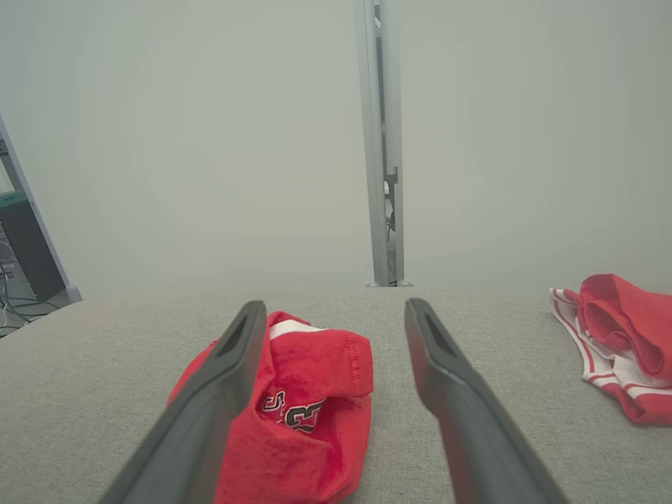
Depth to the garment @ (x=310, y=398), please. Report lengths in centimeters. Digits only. 21.3
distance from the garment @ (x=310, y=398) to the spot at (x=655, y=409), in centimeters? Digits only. 22.7
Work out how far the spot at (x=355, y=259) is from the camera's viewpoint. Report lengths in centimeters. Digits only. 80.5
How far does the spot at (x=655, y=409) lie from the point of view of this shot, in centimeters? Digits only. 21.5
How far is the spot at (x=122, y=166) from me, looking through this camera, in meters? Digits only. 0.859
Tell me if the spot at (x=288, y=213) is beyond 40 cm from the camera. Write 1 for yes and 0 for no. 1
